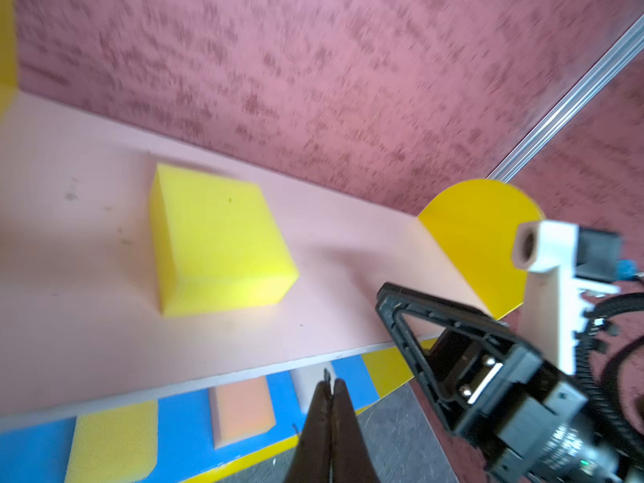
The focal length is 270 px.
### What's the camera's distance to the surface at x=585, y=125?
About 0.581 metres

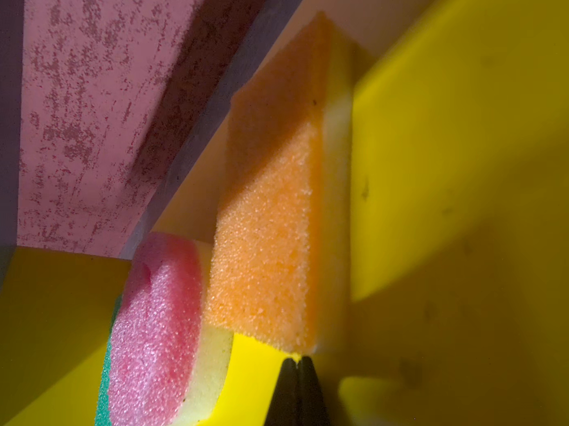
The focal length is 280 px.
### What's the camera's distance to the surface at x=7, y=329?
About 0.286 metres

